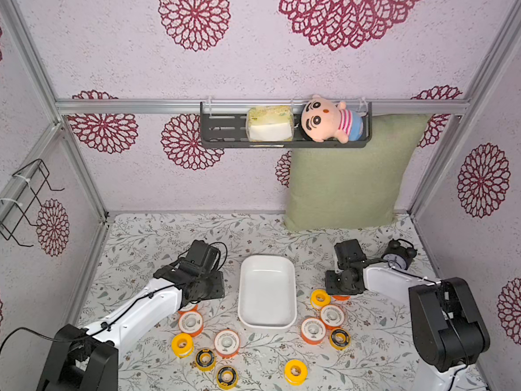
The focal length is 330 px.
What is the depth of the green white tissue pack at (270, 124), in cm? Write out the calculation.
Actual size ≈ 13.5 cm
Edge pixels: (246, 124), (295, 124)
Apparent size = 295 - 246 = 49 px
Depth = focal length · actual size / apparent size = 330 · 13.5 / 49 = 90.9 cm
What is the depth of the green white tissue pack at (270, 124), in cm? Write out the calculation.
Actual size ≈ 10.2 cm
Edge pixels: (270, 106), (270, 142)
Apparent size = 142 - 106 = 36 px
Depth = focal length · actual size / apparent size = 330 · 10.2 / 36 = 93.5 cm
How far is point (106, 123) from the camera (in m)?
1.006
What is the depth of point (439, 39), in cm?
84.5
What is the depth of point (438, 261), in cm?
114.8
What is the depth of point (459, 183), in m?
1.046
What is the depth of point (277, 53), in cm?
86.6
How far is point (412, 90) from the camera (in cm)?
95.4
